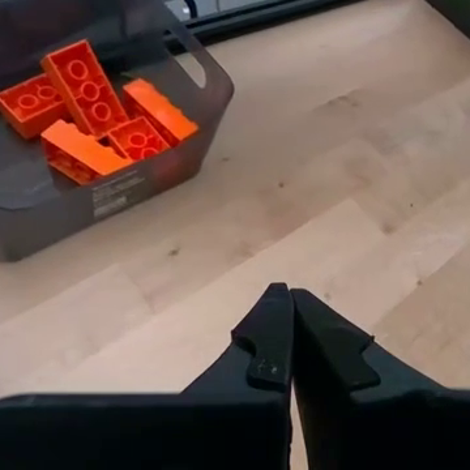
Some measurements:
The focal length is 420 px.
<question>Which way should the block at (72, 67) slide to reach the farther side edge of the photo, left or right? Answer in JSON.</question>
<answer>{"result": "right"}</answer>
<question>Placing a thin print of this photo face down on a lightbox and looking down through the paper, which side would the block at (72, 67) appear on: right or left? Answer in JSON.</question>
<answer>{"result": "right"}</answer>
